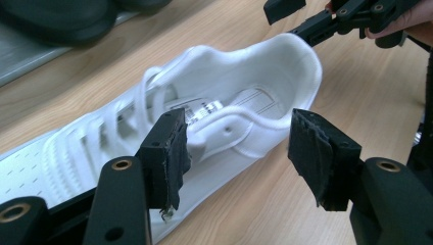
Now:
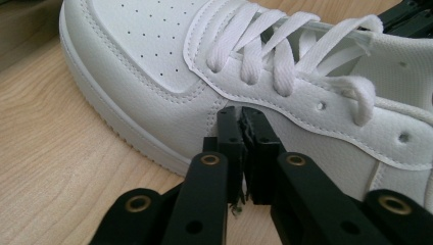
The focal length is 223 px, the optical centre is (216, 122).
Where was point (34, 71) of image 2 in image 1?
[80, 92]
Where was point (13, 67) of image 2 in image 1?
[68, 90]
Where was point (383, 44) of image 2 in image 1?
moved
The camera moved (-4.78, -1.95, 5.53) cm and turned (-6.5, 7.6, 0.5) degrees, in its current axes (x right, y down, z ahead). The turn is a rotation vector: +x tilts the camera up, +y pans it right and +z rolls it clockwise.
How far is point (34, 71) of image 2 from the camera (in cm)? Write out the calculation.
In image 1: (80, 92)
Lens distortion: small
Without the rotation = (80, 92) rotated by (6.5, -7.6, -0.5) degrees = (31, 63)
Parallax in y = 63 - 71 = -8 px, too small to triangulate
Depth: about 13.5 cm
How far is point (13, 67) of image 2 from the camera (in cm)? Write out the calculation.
In image 1: (68, 90)
Lens distortion: small
Without the rotation = (68, 90) rotated by (6.5, -7.6, -0.5) degrees = (16, 60)
Parallax in y = 60 - 67 = -7 px, too small to triangulate
Depth: about 13.2 cm
